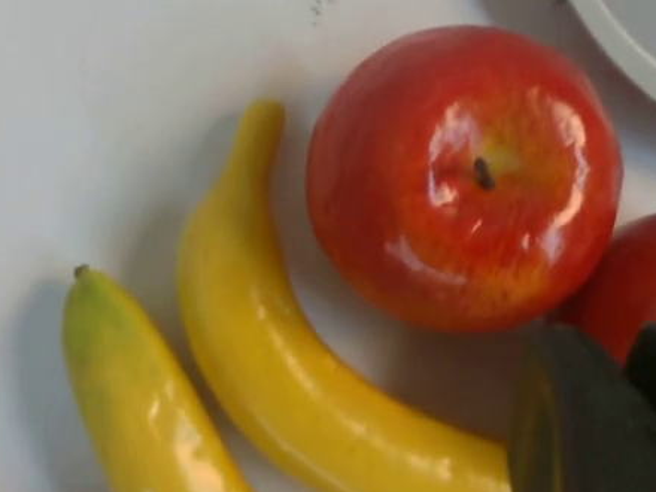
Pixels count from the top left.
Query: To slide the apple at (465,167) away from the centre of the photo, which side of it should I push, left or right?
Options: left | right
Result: left
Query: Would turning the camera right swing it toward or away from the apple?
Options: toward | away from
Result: toward
